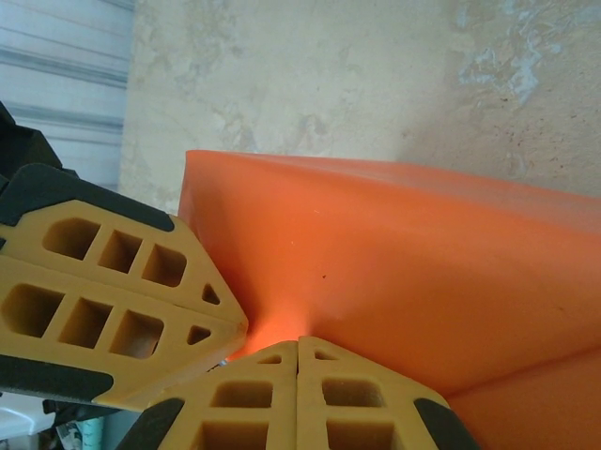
(1) how much farther is pixel column 112, row 113 compared to pixel column 295, row 312
Solution: approx. 503 millimetres
(2) From pixel column 295, row 312, how far is pixel column 112, row 113?
Solution: approx. 621 millimetres
(3) Can you tell me which is farther away, pixel column 158, row 431 or pixel column 300, row 197?
Solution: pixel column 300, row 197
(4) Depth difference? pixel column 465, row 164 vs. pixel column 303, row 233.
Solution: approx. 118 millimetres
(5) Please determine how far apart pixel column 514, row 111 and pixel column 300, row 197 are.
Solution: approx. 157 millimetres
(6) Looking at this photo, what's the depth of pixel column 514, row 111?
Solution: approx. 193 millimetres
